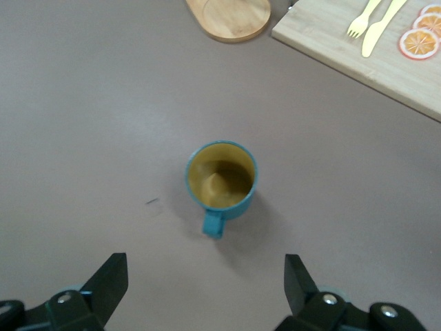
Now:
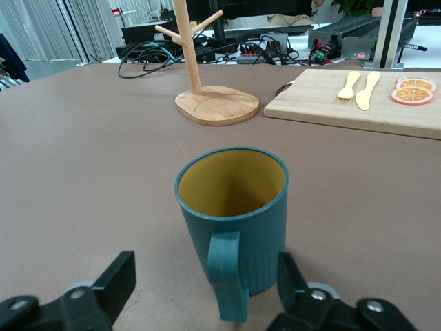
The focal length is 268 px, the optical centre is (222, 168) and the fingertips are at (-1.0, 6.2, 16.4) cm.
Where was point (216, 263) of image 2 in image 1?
[207, 228]
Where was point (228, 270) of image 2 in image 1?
[213, 233]
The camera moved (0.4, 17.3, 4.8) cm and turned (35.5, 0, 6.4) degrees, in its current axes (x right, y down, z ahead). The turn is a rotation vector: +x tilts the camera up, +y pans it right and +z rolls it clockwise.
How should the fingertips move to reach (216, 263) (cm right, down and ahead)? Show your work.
Match in image 1: (207, 228)
Lens distortion: small
With the camera's turn undone = (207, 228) rotated by (-35.5, 0, -6.4) degrees = (222, 469)
Disparity in y = 469 − 263 = 206 px
Pixels from centre = 469 − 168 = 301 px
Depth = (focal length × move down − pixels from centre × move ahead) / disparity = (268 × 17.3 − 301 × 4.8) / 206 = (4636.4 − 1444.8) / 206 = 3191.6 / 206 = 15.5 cm
Right of the camera = (x − centre x) × depth / focal length = (216 − 222) × 15.5 / 268 = -0.3 cm
Down from the camera = (y − centre y) × depth / focal length = (263 − 168) × 15.5 / 268 = 5.5 cm
Offset = (right, down, depth) − fingertips = (-0.3, 5.5, 15.5) − (-1.0, 6.2, 16.4) = (0.7, -0.7, -0.9) cm
Between the fingers? yes
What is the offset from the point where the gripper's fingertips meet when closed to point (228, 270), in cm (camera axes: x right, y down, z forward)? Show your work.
Match in image 1: (213, 233)
Lens distortion: small
With the camera's turn undone = (213, 233) rotated by (-35.5, 0, -6.4) degrees = (232, 478)
Disparity in y = 478 − 270 = 208 px
Pixels from centre = 478 − 168 = 310 px
Depth = (focal length × move down − pixels from centre × move ahead) / disparity = (268 × 17.3 − 310 × 4.8) / 208 = (4636.4 − 1488) / 208 = 3148.4 / 208 = 15.1 cm
Right of the camera = (x − centre x) × depth / focal length = (228 − 222) × 15.1 / 268 = 0.3 cm
Down from the camera = (y − centre y) × depth / focal length = (270 − 168) × 15.1 / 268 = 5.7 cm
Offset = (right, down, depth) − fingertips = (0.3, 5.7, 15.1) − (-1.0, 6.2, 16.4) = (1.3, -0.5, -1.3) cm
Between the fingers? yes
